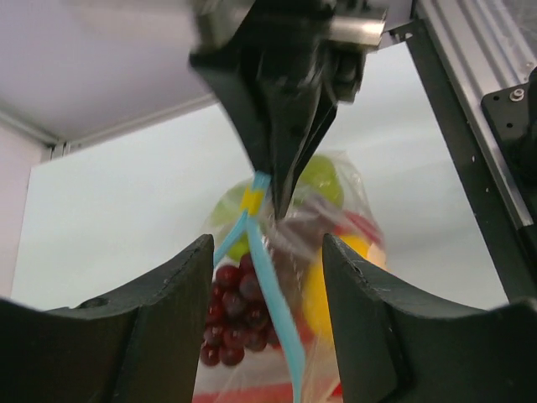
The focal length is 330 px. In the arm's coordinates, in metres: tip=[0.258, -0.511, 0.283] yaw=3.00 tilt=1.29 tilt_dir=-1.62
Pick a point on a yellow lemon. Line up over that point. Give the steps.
Yellow lemon: pixel (314, 295)
Spot straight below the gripper: (312, 279)
Gap right in the image ≈ 0.000 m
Gap up in the image ≈ -0.011 m
Image right, in the arm's axes = (cos(yaw), sin(yaw)) = (cos(3.00), sin(3.00)) = (-0.990, 0.141)
Image up, in the arm's axes = (-sin(yaw), cos(yaw)) = (-0.141, -0.990)
Move = gap right × image right + gap up × image up = 0.000 × (-0.990, 0.141) + (-0.011) × (-0.141, -0.990) = (0.002, 0.011) m
Goal = tip + move = (0.258, -0.511) + (0.002, 0.011) = (0.260, -0.500) m
Length of the move = √(0.002² + 0.011²) = 0.011 m
Lined up already (within 0.02 m)? 0.011 < 0.02, so yes
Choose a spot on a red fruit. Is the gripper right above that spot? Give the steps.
Red fruit: pixel (228, 276)
Spot straight below the gripper: (312, 279)
Gap right in the image ≈ -0.071 m
Gap up in the image ≈ 0.007 m
Image right, in the arm's axes = (cos(yaw), sin(yaw)) = (cos(3.00), sin(3.00)) = (-0.990, 0.141)
Image up, in the arm's axes = (-sin(yaw), cos(yaw)) = (-0.141, -0.990)
Move = gap right × image right + gap up × image up = -0.071 × (-0.990, 0.141) + 0.007 × (-0.141, -0.990) = (0.069, -0.017) m
Goal = tip + move = (0.258, -0.511) + (0.069, -0.017) = (0.327, -0.528) m
Length of the move = √(0.069² + (-0.017)²) = 0.071 m
Lined up (within 0.02 m)? 0.071 ≥ 0.02, so no
